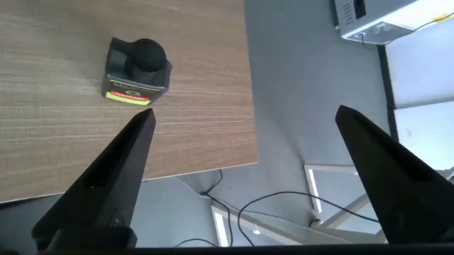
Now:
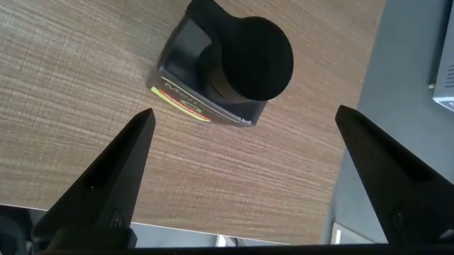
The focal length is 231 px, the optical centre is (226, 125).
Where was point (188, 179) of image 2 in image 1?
[153, 145]
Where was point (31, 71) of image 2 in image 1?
[25, 111]
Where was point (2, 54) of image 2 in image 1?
[2, 106]
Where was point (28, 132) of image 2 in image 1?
[39, 148]
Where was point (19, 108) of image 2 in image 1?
[27, 136]
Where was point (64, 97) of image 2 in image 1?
[52, 120]
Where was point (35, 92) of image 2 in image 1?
[33, 123]
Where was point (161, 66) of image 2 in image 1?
[108, 74]
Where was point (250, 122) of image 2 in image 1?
[164, 87]
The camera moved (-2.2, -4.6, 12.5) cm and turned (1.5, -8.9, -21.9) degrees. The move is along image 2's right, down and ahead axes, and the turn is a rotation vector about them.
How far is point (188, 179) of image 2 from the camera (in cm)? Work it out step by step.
Match in image 1: (153, 145)
Lens distortion: small
Corrected for the turn = (153, 145) rotated by (-1.5, 8.9, 21.9) degrees = (187, 129)
Parallax in y = 129 − 179 = -50 px
Pixels from centre = 129 − 125 = 4 px
Depth = (focal length × move down − pixels from centre × move ahead) ÷ parallax = (231 × (-4.6) − 4 × 12.5) ÷ (-50) = (-1062.6 − 50) ÷ (-50) = -1112.6 ÷ (-50) = 22.3 cm
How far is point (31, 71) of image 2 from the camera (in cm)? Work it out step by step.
Match in image 1: (25, 111)
Lens distortion: small
Corrected for the turn = (25, 111) rotated by (-1.5, 8.9, 21.9) degrees = (97, 59)
Parallax in x = 97 − 31 = 66 px
Pixels from centre = 97 − 226 = -129 px
Depth = (focal length × move right − pixels from centre × move ahead) ÷ parallax = (231 × (-2.2) − (-129) × 12.5) ÷ 66 = (-508.2 − (-1612.5)) ÷ 66 = 1104.3 ÷ 66 = 16.7 cm
